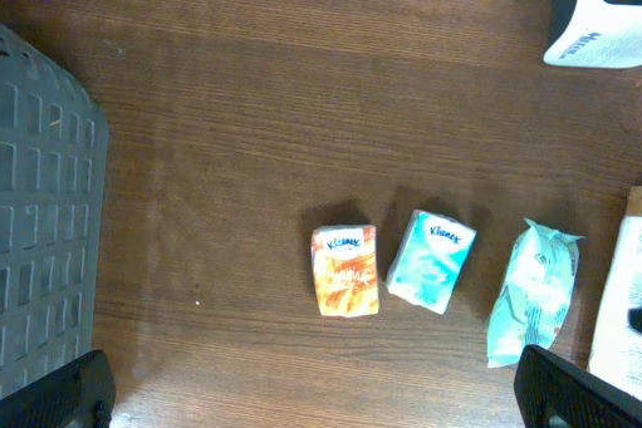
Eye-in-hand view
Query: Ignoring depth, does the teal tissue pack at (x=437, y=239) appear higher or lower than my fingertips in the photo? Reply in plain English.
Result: The teal tissue pack at (x=437, y=239) is higher in the photo.
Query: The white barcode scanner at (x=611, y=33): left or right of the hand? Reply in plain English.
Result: Relative to my fingers, the white barcode scanner at (x=611, y=33) is on my right.
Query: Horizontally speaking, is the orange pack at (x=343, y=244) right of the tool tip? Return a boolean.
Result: true
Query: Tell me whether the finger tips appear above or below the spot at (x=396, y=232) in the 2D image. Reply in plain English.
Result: In the 2D image, the finger tips are below the spot at (x=396, y=232).
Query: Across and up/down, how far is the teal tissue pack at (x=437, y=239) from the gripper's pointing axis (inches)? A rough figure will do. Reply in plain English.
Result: To center the teal tissue pack at (x=437, y=239) on the tool axis, the gripper moves 4 in to the right and 3 in down.
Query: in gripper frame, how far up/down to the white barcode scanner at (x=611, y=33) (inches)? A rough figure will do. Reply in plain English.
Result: The up/down offset of the white barcode scanner at (x=611, y=33) from the tool axis, in the end effector's frame, is 3 in up.
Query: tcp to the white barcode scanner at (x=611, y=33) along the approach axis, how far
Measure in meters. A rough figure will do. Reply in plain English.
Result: Moving straight along its axis, the tool tip reaches the level of the white barcode scanner at (x=611, y=33) after 0.26 m.
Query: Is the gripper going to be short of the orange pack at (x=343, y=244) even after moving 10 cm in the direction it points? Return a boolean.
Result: true
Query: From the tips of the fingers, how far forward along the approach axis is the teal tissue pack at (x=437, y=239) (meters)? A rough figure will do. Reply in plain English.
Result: To be level with the teal tissue pack at (x=437, y=239), the gripper must still advance 0.23 m.
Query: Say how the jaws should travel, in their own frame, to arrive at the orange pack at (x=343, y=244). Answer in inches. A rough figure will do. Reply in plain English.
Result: Measured from the fingertips in the end effector's frame, the orange pack at (x=343, y=244) lies 1 in to the right, 4 in down and 9 in forward.
